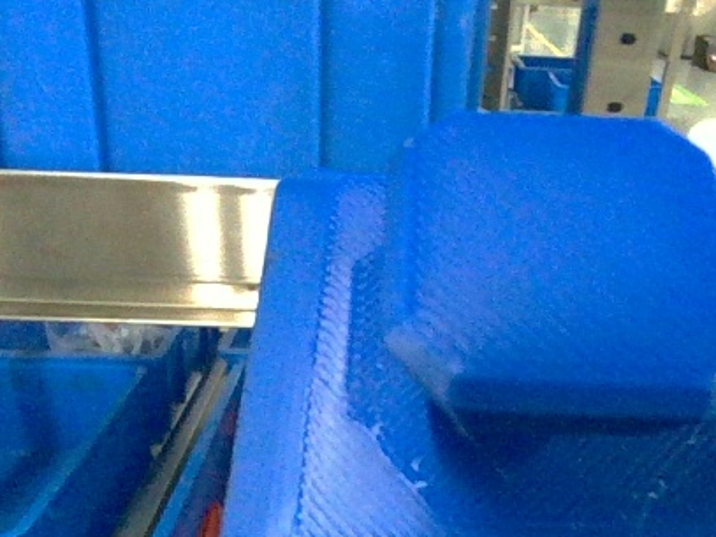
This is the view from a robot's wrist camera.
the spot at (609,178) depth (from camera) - 6 cm
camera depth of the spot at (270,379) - 6 cm
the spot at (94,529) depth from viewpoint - 89 cm
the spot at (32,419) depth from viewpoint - 110 cm
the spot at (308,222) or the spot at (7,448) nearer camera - The spot at (308,222)
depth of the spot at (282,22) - 43 cm
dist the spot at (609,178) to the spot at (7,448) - 123 cm
